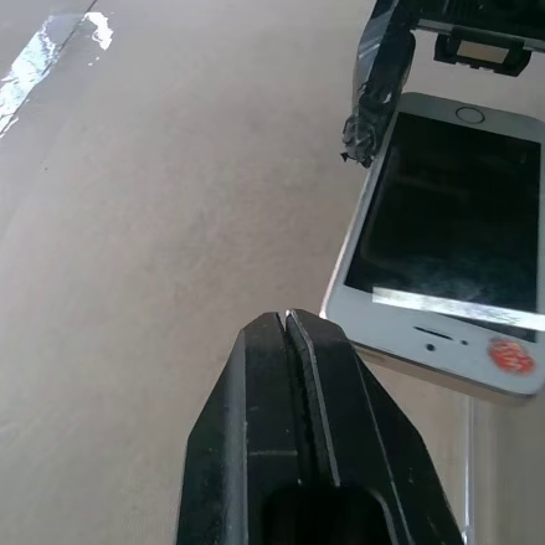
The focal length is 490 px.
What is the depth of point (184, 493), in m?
0.06
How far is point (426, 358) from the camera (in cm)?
12.4
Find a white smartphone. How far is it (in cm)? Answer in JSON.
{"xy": [441, 282], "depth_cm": 13.8}
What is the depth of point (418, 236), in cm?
14.7
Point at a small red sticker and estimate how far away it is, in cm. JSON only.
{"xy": [509, 356], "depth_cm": 12.4}
